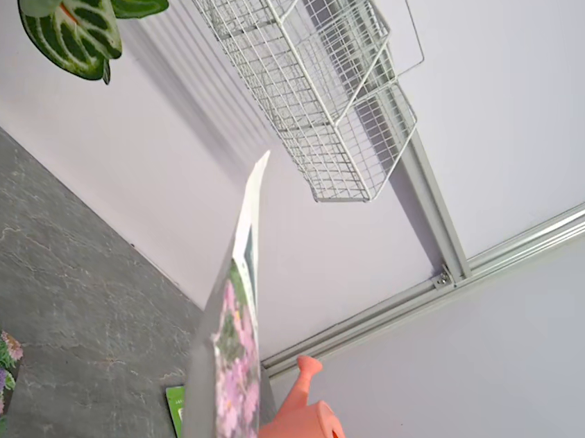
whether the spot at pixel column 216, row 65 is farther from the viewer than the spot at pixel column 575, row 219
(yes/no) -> No.
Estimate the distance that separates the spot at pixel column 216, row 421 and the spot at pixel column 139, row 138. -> Approximately 56.0 centimetres.
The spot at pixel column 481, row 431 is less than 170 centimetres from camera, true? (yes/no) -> Yes.
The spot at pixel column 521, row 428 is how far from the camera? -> Approximately 78.0 centimetres.
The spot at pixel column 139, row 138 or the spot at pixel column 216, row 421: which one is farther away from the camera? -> The spot at pixel column 139, row 138.
